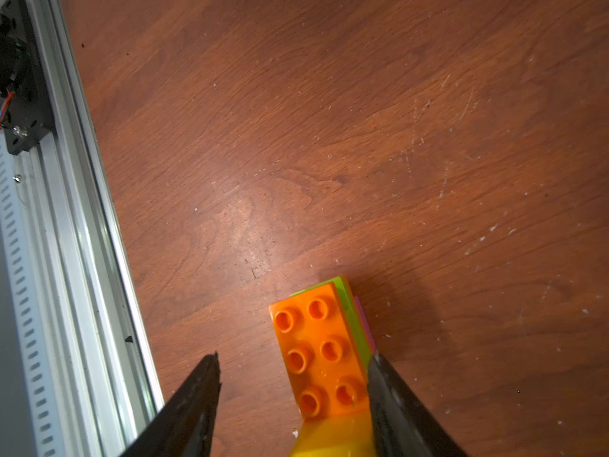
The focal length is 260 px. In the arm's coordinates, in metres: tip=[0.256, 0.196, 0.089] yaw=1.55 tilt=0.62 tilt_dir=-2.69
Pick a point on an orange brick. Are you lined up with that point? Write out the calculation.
Orange brick: at (328, 379)
Spot straight below the gripper: (305, 357)
Offset right in the image ≈ 0.010 m
Offset up in the image ≈ -0.007 m
Image right, in the arm's axes = (cos(yaw), sin(yaw)) = (cos(1.55), sin(1.55)) = (0.021, 1.000)
Image up, in the arm's axes = (-sin(yaw), cos(yaw)) = (-1.000, 0.021)
Move = offset right * image right + offset up * image up = 0.010 * (0.021, 1.000) + (-0.007) * (-1.000, 0.021) = (0.007, 0.010) m
Target = tip + move = (0.256, 0.196) + (0.007, 0.010) = (0.263, 0.206) m
Length of the move = sqrt(0.007^2 + 0.010^2) = 0.012 m
Lined up (within 0.02 m)? 0.012 < 0.02, so yes
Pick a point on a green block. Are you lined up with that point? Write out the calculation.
Green block: at (361, 353)
Spot straight below the gripper: (305, 357)
Offset right in the image ≈ 0.023 m
Offset up in the image ≈ 0.001 m
Image right, in the arm's axes = (cos(yaw), sin(yaw)) = (cos(1.55), sin(1.55)) = (0.021, 1.000)
Image up, in the arm's axes = (-sin(yaw), cos(yaw)) = (-1.000, 0.021)
Move = offset right * image right + offset up * image up = 0.023 * (0.021, 1.000) + 0.001 * (-1.000, 0.021) = (-0.001, 0.023) m
Target = tip + move = (0.256, 0.196) + (-0.001, 0.023) = (0.255, 0.219) m
Length of the move = sqrt((-0.001)^2 + 0.023^2) = 0.023 m
Lined up (within 0.02 m)? 0.023 >= 0.02, so no
